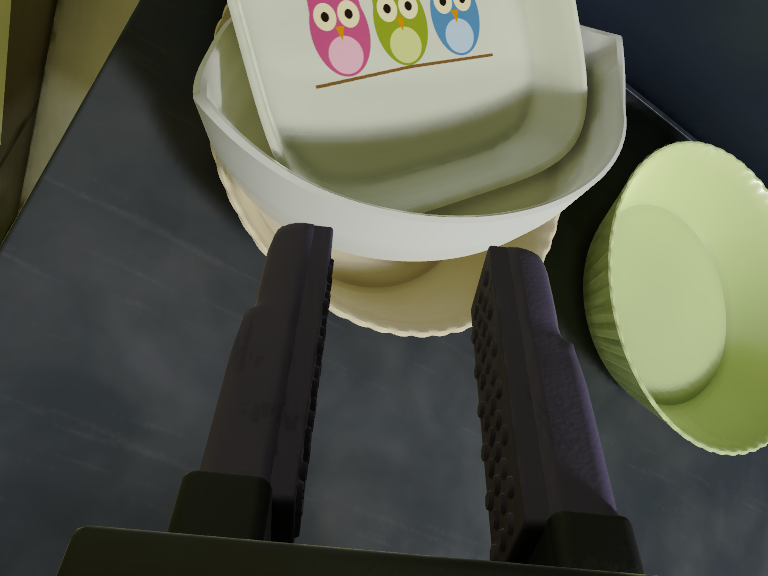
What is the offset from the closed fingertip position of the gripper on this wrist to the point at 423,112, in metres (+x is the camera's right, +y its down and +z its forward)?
(0.012, -0.065, 0.143)

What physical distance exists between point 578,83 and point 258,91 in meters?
0.15

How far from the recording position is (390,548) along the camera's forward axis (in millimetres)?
292

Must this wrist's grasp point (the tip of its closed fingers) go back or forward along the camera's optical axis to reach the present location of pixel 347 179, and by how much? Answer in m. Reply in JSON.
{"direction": "forward", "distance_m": 0.125}

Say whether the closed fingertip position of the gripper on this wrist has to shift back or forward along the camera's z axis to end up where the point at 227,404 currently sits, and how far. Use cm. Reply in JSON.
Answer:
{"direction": "back", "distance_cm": 3.9}

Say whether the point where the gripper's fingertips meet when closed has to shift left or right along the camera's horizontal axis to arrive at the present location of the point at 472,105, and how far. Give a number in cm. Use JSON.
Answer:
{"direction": "right", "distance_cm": 3.2}

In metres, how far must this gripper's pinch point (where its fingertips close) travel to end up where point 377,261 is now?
0.17

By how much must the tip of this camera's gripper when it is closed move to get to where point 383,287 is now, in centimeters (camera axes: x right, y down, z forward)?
(-0.4, 0.3, 17.4)

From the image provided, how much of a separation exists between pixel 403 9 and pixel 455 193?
74 millimetres

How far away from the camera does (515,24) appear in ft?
0.97

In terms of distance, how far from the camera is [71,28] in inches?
20.95

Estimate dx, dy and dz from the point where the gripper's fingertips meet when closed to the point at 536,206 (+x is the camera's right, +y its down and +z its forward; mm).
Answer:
(47, -24, 101)

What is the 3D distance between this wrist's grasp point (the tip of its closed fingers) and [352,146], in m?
0.14

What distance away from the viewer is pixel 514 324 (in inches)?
4.34

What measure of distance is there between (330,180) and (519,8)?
12.0 centimetres

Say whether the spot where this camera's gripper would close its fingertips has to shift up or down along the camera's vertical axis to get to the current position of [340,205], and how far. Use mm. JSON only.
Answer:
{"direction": "up", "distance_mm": 21}

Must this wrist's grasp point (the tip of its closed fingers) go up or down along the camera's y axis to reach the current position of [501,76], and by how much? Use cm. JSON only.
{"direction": "up", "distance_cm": 8.6}

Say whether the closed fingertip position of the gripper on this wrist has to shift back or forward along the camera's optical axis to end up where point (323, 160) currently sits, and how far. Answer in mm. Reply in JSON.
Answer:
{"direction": "forward", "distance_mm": 120}

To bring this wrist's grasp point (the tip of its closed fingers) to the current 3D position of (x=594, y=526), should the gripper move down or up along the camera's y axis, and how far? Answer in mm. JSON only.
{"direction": "down", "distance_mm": 32}

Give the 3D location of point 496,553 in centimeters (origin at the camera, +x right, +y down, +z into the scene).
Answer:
(1.5, 3.6, 9.5)
